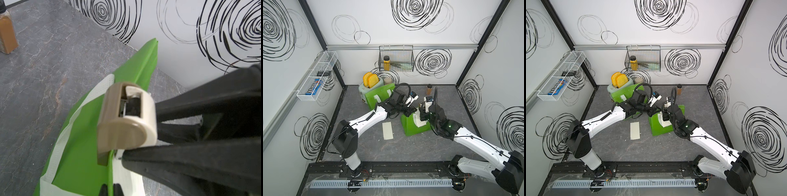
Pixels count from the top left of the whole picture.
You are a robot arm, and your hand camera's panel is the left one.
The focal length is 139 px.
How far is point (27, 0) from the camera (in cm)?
46.7
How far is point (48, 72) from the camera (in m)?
0.369
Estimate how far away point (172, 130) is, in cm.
11.3
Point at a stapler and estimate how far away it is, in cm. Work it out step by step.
Pixel: (125, 124)
Opposite edges: (97, 123), (156, 123)
Apparent span = 156 - 97 = 59 px
Physical span ≈ 3.1 cm
Distance = focal length · physical span / apparent span = 139 · 3.1 / 59 = 7.3 cm
